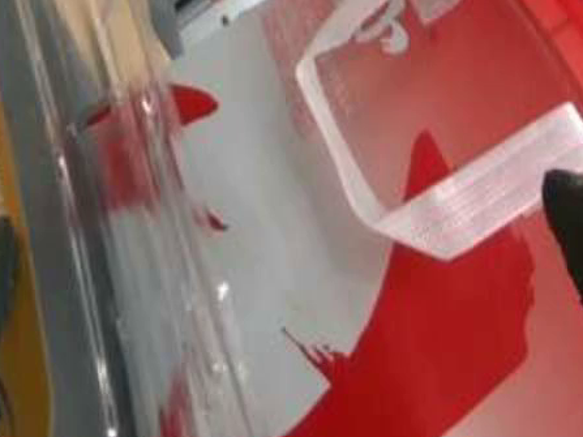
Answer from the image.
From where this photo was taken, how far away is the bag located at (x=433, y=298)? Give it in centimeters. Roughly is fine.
Depth: 30 centimeters.
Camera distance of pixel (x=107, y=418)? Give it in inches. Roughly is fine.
About 13 inches from the camera.
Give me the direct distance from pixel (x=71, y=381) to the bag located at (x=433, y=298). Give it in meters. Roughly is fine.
About 0.18 meters, straight-line.
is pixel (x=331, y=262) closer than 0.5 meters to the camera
Yes.
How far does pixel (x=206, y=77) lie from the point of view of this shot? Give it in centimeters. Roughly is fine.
Somewhere near 41 centimeters.
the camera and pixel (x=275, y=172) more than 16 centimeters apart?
Yes.
